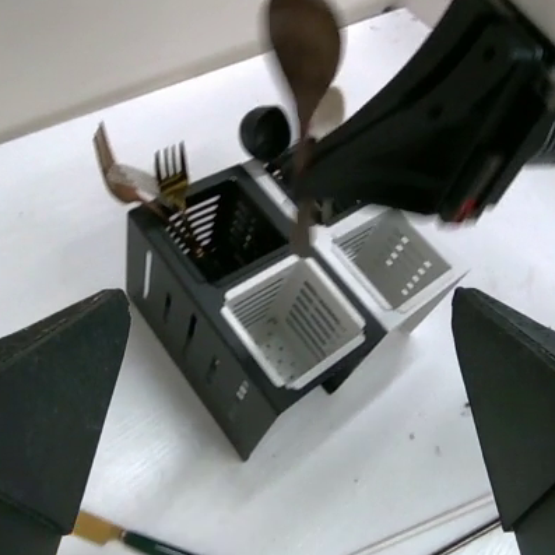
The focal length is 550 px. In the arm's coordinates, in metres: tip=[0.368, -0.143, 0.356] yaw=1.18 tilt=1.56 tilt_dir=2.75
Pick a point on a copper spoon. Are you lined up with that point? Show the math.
Copper spoon: at (301, 20)
Going straight down, the gripper lands at: (184, 534)
Error right in the picture ≈ -0.001 m
Error up in the picture ≈ 0.122 m
Picture right, in the arm's axes = (cos(yaw), sin(yaw)) = (cos(1.18), sin(1.18)) = (0.381, 0.925)
Picture up, in the arm's axes = (-sin(yaw), cos(yaw)) = (-0.925, 0.381)
Move = error right × picture right + error up × picture up = -0.001 × (0.381, 0.925) + 0.122 × (-0.925, 0.381) = (-0.113, 0.046) m
Goal = tip + move = (0.368, -0.143) + (-0.113, 0.046) = (0.255, -0.097) m
Length of the move = √((-0.113)² + 0.046²) = 0.122 m
Lined up (within 0.02 m)? 0.122 ≥ 0.02, so no
